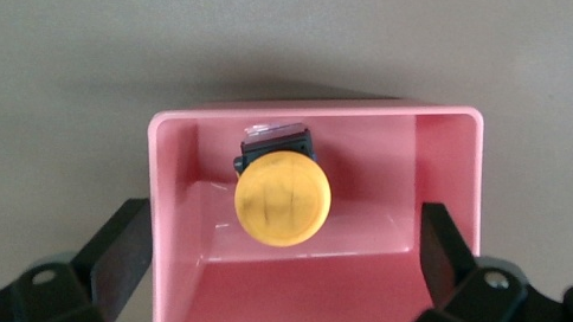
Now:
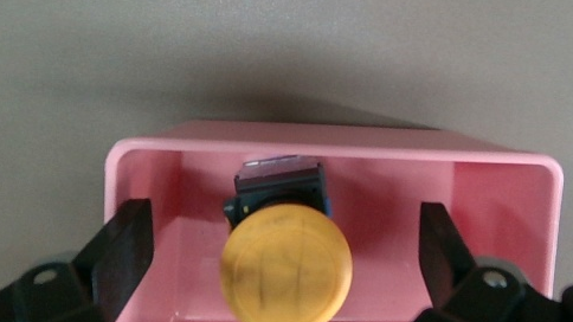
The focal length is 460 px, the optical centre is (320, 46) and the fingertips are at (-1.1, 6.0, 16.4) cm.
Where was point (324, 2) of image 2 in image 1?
[299, 2]
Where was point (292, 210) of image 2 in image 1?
[284, 154]
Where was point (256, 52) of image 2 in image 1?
[248, 45]
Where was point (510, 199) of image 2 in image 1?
[449, 143]
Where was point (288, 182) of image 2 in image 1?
[282, 143]
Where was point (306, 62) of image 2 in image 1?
[288, 50]
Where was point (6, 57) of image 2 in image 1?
[49, 64]
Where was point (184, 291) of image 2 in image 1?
[206, 240]
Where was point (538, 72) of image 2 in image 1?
[476, 45]
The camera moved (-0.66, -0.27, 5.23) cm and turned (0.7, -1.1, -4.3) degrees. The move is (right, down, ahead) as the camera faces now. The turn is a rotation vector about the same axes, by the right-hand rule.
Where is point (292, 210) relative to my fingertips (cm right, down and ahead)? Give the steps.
In image 1: (284, 154)
Lens distortion: small
Without the rotation = (284, 154) rotated by (-0.7, 1.1, 4.3) degrees = (285, 157)
Disparity in y = 157 - 210 = -53 px
Pixels from centre = 157 - 46 = 111 px
Depth = (focal length * move down - pixels from centre * move ahead) / disparity = (460 * (-0.27) - 111 * 5.23) / (-53) = (-124.2 - 580.53) / (-53) = -704.73 / (-53) = 13.3 cm
Right of the camera = (x - centre x) * depth / focal length = (292 - 320) * 13.3 / 460 = -0.8 cm
Down from the camera = (y - centre y) * depth / focal length = (210 - 46) * 13.3 / 460 = 4.7 cm
Offset = (right, down, depth) - fingertips = (-0.8, 4.7, 13.3) - (-1.1, 6.0, 16.4) = (0.3, -1.3, -3.1) cm
If I closed now, would that point be between the fingertips? maybe
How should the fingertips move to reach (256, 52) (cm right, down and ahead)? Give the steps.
In image 1: (248, 45)
Lens distortion: small
Without the rotation = (248, 45) rotated by (-0.7, 1.1, 4.3) degrees = (257, 46)
Disparity in y = 46 - 52 = -6 px, too small to triangulate
Depth by eye ~ 20.8 cm
Right of the camera = (x - centre x) * depth / focal length = (256 - 320) * 20.8 / 460 = -2.9 cm
Down from the camera = (y - centre y) * depth / focal length = (52 - 46) * 20.8 / 460 = 0.3 cm
Offset = (right, down, depth) - fingertips = (-2.9, 0.3, 20.8) - (-1.1, 6.0, 16.4) = (-1.8, -5.7, 4.4) cm
If I closed now, would that point be between the fingertips? no
